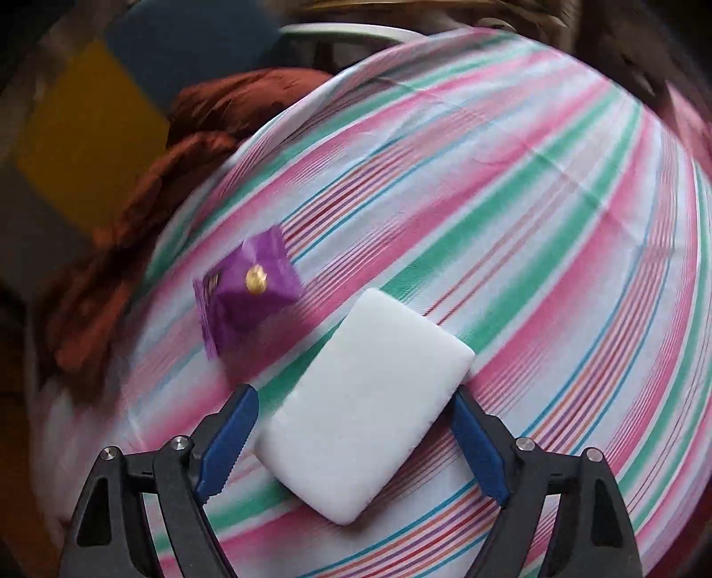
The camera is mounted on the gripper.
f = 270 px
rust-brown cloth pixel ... (147, 191)
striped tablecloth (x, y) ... (512, 214)
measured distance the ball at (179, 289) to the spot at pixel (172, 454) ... not visible
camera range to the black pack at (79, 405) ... no black pack in this image
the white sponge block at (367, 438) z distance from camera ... 0.099 m
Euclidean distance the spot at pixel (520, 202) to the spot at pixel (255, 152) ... 0.210 m
